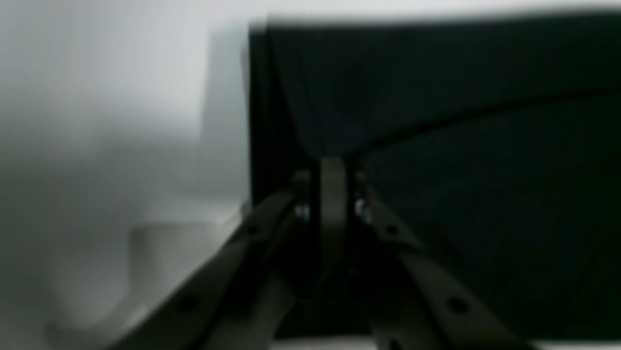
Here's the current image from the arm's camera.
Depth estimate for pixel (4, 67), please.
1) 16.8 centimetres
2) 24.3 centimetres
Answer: 1
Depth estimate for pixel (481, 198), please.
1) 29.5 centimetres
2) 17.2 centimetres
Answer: 2
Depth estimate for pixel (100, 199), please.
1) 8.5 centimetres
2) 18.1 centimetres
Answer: 2
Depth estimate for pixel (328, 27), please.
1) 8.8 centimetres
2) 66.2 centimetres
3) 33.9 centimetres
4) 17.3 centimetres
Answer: 4
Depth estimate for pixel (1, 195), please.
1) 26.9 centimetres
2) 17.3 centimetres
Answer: 2
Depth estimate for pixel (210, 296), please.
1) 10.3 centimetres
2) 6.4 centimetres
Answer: 2
